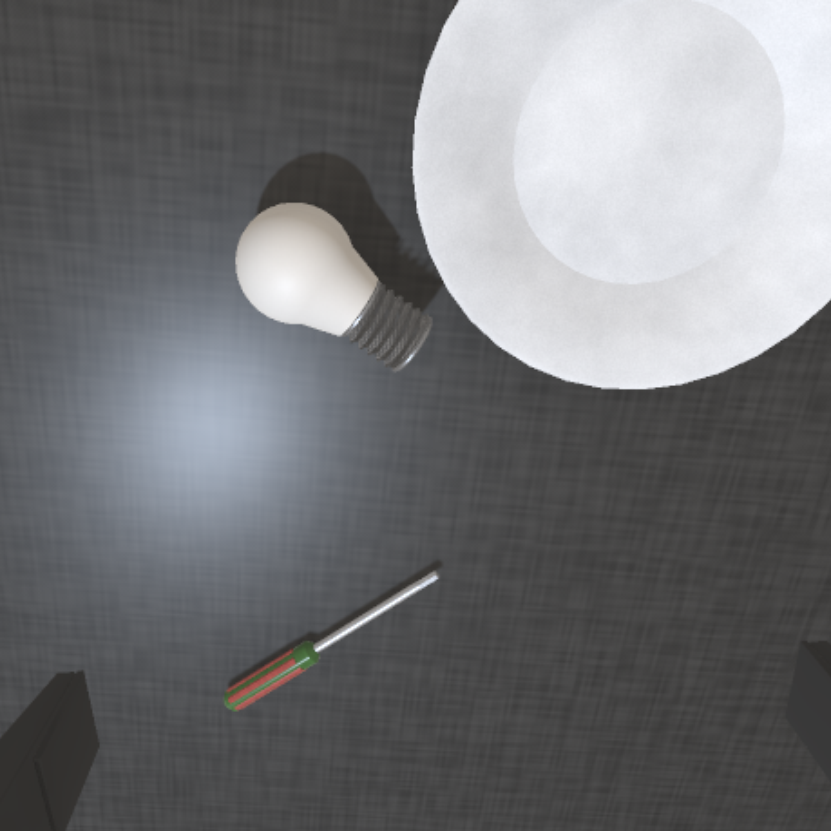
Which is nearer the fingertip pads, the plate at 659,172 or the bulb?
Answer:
For the plate versus the bulb, the item nearer the tool tip is the bulb.
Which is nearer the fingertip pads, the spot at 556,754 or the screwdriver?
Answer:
For the spot at 556,754 versus the screwdriver, the item nearer the tool tip is the screwdriver.
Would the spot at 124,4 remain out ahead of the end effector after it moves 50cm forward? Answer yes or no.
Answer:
no
